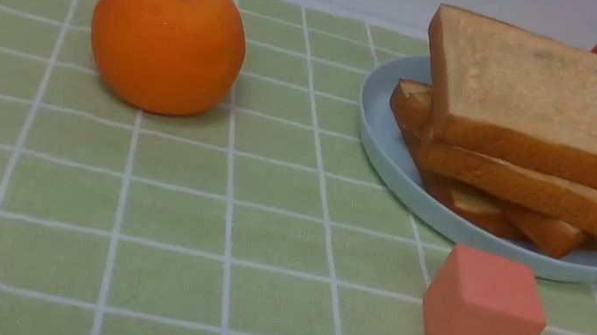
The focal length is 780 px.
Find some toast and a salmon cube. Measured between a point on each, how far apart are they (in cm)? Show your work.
Toast: at (538, 115), depth: about 37.0 cm
Salmon cube: at (480, 303), depth: about 29.6 cm
Offset across the image: about 9.2 cm
Depth offset = 37.0 - 29.6 = 7.4 cm
Distance = sqrt(offset across the image^2 + depth offset^2) = sqrt(9.2^2 + 7.4^2) = 11.8 cm
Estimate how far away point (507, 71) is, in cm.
39.6
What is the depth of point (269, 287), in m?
0.32
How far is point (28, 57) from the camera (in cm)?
39.8
